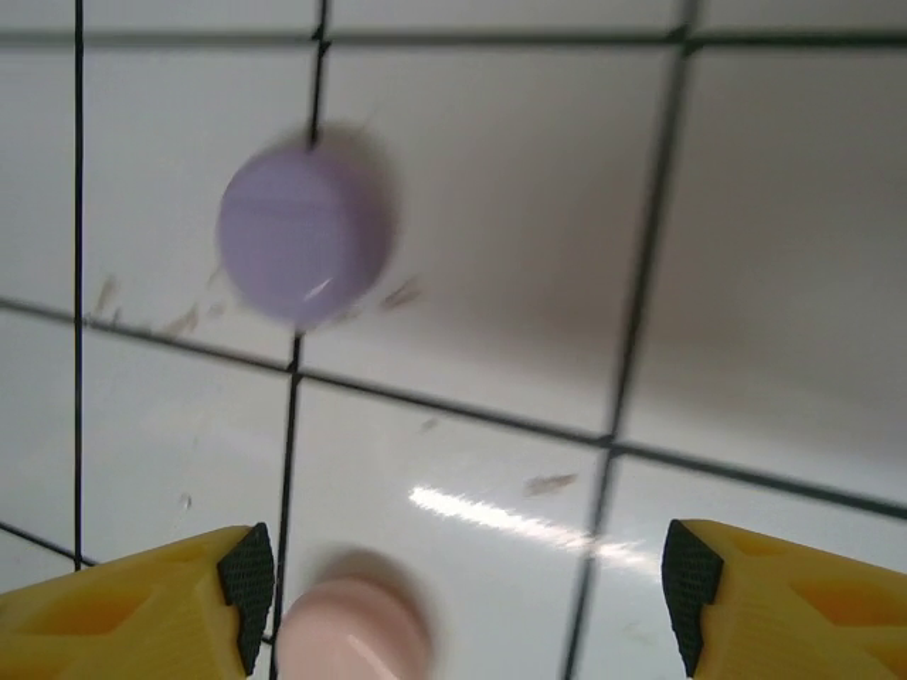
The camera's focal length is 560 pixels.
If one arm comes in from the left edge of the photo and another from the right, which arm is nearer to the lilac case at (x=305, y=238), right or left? Left
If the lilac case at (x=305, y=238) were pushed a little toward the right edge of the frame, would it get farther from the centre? No
